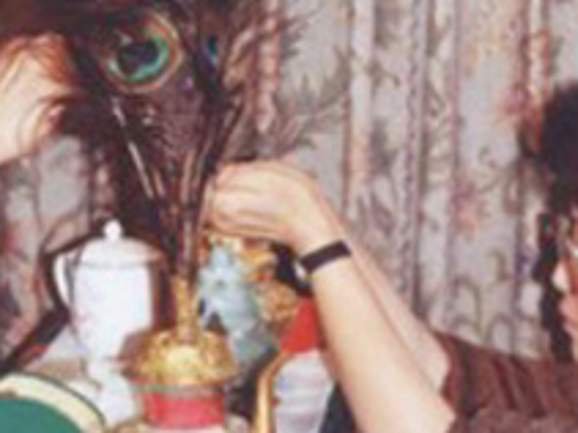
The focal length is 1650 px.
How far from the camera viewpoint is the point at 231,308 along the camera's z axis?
175 centimetres

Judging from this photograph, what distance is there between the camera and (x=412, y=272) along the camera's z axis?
8.71 ft

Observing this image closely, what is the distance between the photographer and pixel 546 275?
8.76ft

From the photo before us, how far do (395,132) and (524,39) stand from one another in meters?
0.25

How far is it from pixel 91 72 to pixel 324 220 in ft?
0.97

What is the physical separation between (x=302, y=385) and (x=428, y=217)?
805 mm

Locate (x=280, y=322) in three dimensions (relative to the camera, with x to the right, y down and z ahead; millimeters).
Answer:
(-9, 117, 1844)

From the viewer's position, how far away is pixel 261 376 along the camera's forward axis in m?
1.35

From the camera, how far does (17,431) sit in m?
1.30

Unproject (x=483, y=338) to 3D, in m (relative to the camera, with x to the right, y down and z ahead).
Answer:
(0.31, 0.20, 2.68)

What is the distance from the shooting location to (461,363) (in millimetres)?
2045

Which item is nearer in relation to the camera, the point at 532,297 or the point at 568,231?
the point at 568,231

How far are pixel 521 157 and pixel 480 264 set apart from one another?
0.61 feet

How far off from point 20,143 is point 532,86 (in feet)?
3.77

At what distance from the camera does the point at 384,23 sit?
2584 mm

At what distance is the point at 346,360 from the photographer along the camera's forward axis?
4.89ft

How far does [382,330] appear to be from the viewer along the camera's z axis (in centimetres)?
150

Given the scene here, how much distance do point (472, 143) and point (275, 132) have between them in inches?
12.4

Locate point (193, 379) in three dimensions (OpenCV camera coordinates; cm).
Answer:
(-8, 13, 131)
